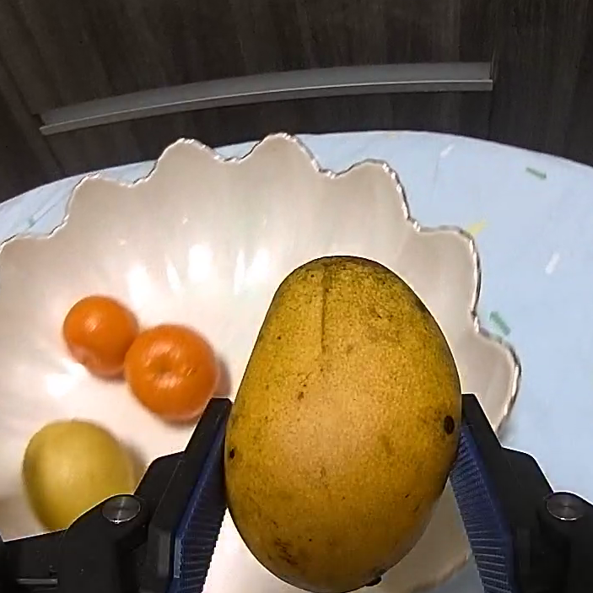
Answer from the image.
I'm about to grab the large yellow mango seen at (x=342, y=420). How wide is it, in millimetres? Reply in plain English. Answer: A gripper closing on the large yellow mango seen at (x=342, y=420) needs an opening of about 46 mm.
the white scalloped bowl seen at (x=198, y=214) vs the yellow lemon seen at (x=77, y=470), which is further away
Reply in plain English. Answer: Of the white scalloped bowl seen at (x=198, y=214) and the yellow lemon seen at (x=77, y=470), the one with the larger depth is the white scalloped bowl.
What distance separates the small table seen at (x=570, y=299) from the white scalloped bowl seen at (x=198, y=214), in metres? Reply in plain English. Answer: The segment joining the small table seen at (x=570, y=299) and the white scalloped bowl seen at (x=198, y=214) has a length of 0.213 m.
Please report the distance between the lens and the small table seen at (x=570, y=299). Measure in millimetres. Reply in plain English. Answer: Looking through the camera, the small table seen at (x=570, y=299) is about 264 mm away.
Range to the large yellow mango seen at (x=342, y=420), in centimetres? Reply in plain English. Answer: Along the camera's viewing axis, the large yellow mango seen at (x=342, y=420) is 9.1 cm out.
